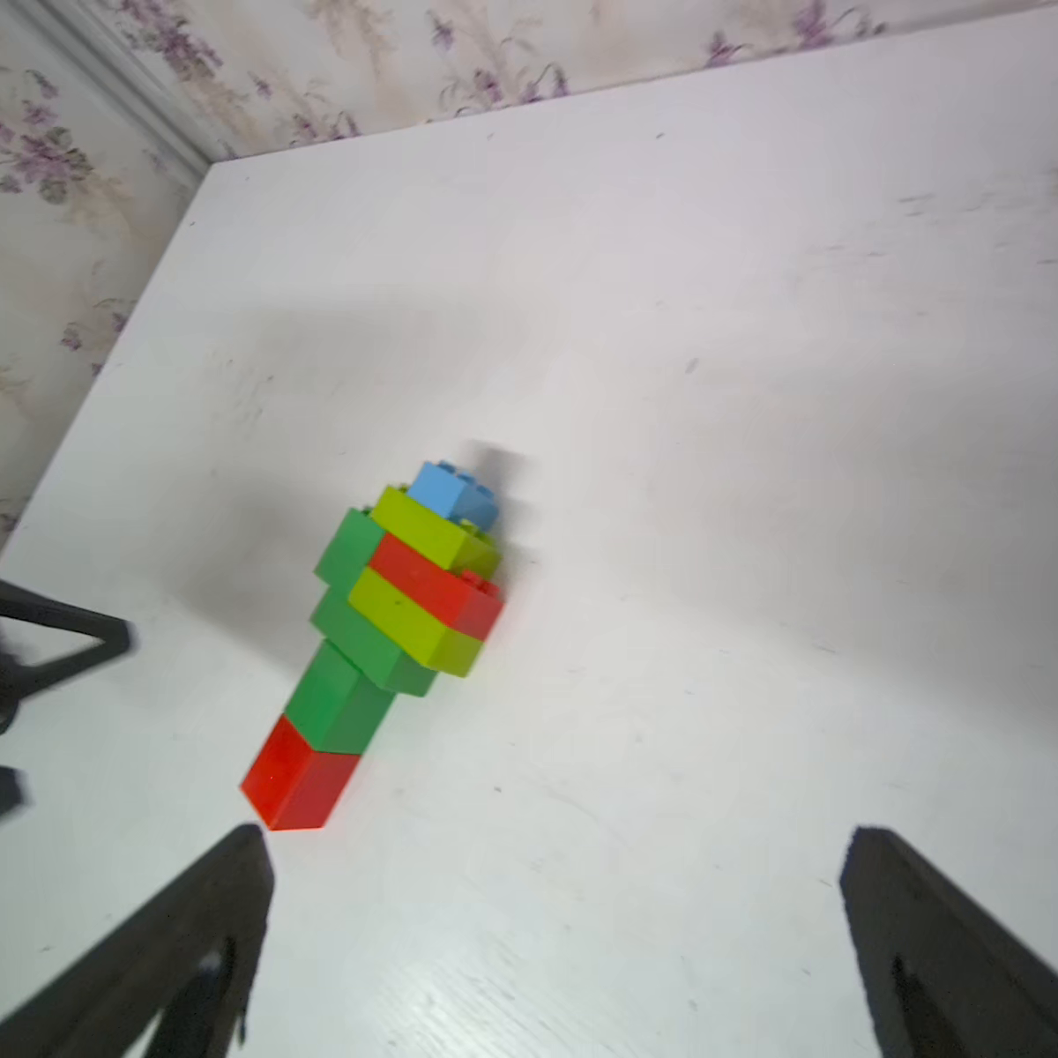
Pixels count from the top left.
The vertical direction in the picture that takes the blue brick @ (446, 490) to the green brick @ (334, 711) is down.
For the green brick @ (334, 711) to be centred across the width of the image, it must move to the right.
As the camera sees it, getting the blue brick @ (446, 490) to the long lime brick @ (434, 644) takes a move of 0 centimeters to the left, 7 centimeters down and 2 centimeters back.
